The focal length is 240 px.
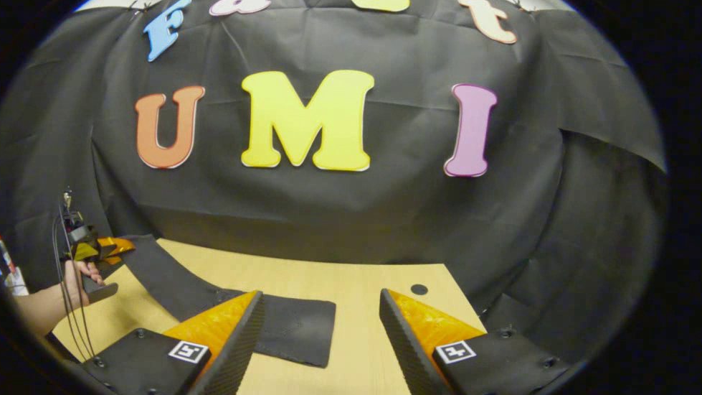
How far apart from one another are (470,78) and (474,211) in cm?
47.0

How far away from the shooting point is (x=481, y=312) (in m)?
0.864

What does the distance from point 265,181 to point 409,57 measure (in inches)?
23.47

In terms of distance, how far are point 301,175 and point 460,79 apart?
581 millimetres

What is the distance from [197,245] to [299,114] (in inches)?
27.78

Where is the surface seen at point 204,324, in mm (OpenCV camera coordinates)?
(-72, 74, 82)

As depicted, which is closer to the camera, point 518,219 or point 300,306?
point 300,306

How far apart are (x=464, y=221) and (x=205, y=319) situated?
2.463ft

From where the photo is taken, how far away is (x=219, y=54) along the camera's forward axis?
0.514 metres

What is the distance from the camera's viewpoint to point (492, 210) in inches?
26.29

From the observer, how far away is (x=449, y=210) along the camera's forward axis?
675 mm

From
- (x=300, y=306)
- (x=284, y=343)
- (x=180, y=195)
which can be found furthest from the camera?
(x=180, y=195)

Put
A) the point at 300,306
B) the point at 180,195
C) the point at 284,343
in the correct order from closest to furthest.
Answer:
the point at 284,343 < the point at 300,306 < the point at 180,195

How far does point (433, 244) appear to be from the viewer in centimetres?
72.7

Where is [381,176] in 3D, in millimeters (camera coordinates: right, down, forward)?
(85, -67, 634)

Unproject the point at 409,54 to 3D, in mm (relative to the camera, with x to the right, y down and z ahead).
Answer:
(182, -462, 525)

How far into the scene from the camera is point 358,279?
691mm

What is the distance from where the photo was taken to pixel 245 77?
21.55 inches

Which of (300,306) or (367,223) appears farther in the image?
(367,223)

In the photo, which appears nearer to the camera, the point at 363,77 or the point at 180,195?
the point at 363,77

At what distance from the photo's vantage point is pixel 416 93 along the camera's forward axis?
1.839ft

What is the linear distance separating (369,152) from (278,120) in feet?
0.900

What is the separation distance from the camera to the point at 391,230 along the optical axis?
70.8 centimetres
